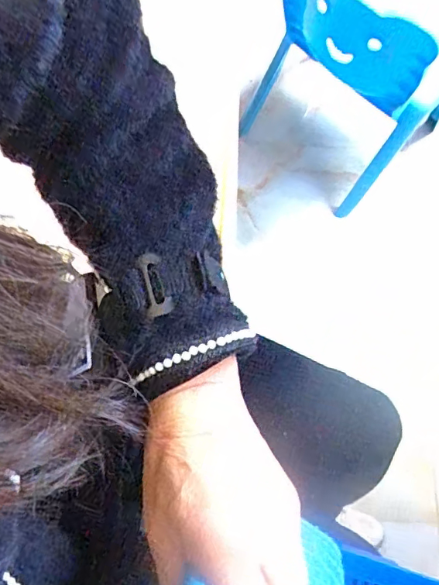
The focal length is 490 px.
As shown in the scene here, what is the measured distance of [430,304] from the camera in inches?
49.16

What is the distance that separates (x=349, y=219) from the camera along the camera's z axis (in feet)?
3.821

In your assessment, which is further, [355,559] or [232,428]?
[355,559]

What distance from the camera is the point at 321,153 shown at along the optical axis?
48.62 inches

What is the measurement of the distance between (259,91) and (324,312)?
0.576 meters

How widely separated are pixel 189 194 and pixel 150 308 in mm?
64

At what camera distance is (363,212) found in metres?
1.184

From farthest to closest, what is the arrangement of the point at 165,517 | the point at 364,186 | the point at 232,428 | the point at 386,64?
the point at 364,186 > the point at 386,64 > the point at 232,428 > the point at 165,517

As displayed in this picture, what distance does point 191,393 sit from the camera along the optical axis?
0.237 m

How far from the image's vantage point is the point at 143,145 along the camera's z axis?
26.1cm

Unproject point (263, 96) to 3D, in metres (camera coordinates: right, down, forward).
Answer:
(0.105, -0.469, 1.217)

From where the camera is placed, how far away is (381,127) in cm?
116.3

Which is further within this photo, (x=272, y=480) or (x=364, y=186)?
(x=364, y=186)

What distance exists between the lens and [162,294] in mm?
245

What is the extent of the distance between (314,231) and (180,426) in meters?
1.044

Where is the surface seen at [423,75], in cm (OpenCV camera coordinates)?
(31.7, -33.6, 79.7)

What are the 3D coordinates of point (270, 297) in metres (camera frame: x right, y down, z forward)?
(0.138, 0.017, 1.348)

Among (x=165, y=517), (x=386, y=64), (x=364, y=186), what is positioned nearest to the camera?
(x=165, y=517)

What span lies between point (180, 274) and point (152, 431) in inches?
3.11

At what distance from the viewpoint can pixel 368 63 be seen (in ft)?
2.771

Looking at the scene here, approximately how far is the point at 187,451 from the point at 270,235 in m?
1.082

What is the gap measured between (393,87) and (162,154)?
723 mm

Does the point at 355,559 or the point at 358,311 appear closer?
the point at 355,559
